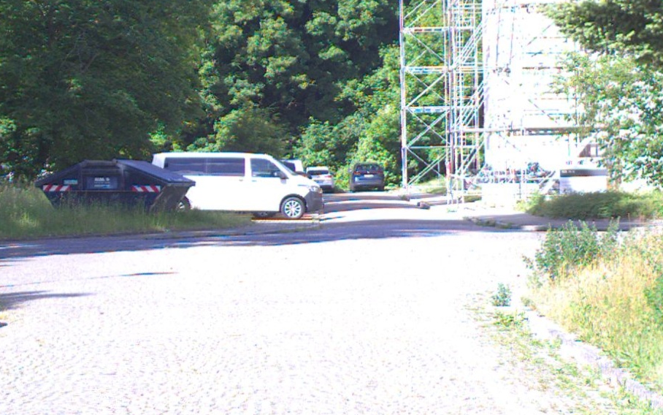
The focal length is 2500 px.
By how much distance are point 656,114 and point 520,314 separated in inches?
1785

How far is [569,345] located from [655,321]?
121cm

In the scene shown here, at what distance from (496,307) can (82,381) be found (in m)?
9.74

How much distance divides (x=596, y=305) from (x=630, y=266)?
1548 mm

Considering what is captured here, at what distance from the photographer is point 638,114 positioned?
204 ft

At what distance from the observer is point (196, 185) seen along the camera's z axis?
60571 mm

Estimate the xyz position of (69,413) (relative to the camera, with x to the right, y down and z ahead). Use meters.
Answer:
(-1.60, 1.25, 15.29)

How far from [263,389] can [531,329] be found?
7549 millimetres

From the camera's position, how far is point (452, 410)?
15.6 meters

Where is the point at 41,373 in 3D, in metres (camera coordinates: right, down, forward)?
(-2.16, 1.23, 18.68)

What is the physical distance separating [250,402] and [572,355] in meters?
5.47

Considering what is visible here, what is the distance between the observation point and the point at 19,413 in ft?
50.4

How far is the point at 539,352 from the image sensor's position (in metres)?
20.8

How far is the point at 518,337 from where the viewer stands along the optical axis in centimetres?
2235

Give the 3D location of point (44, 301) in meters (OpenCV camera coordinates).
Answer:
(-3.36, 1.09, 29.29)

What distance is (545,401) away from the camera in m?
16.3

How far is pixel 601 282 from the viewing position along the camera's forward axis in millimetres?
25420

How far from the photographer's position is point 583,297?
25157 mm
